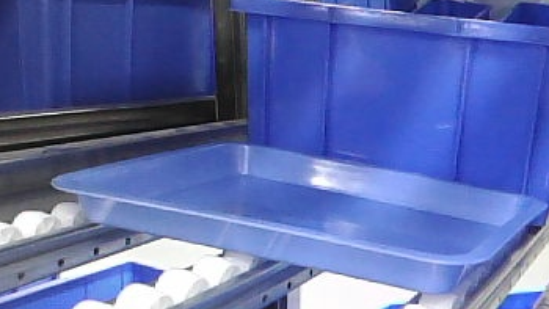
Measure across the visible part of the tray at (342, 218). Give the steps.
Actual size ≈ 31.0 cm
Edges: (83, 170), (505, 249)
Size in the image = √((505 − 83)² + (249 − 170)²) = 429 px
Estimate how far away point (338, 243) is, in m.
0.48
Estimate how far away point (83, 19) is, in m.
0.83
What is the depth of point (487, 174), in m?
0.71
